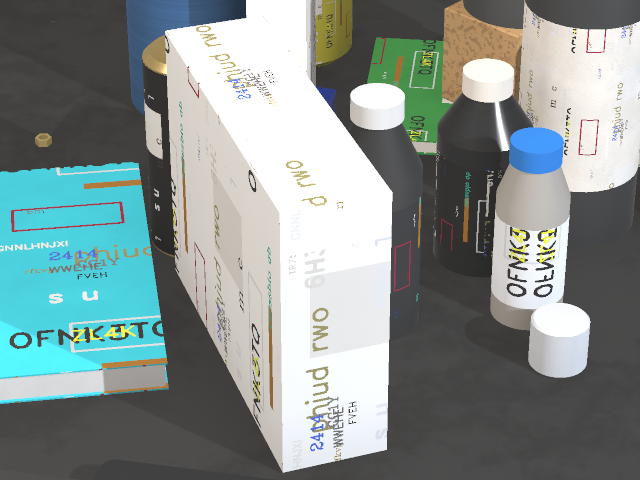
the cylinder at pixel (x=559, y=340) → the bottle at pixel (x=473, y=166) length (metres) = 0.12
the box at pixel (x=280, y=241) depth value (metres) = 1.02
the point at (x=46, y=75) camera depth (metres) = 1.47
measured depth of the cylinder at pixel (x=559, y=340) (metres) = 1.15
the point at (x=614, y=85) camera distance (metres) = 1.23
Distance (the point at (x=408, y=282), the box at pixel (x=280, y=241)) (metres) = 0.18
the bottle at pixel (x=473, y=166) camera range (metres) = 1.22
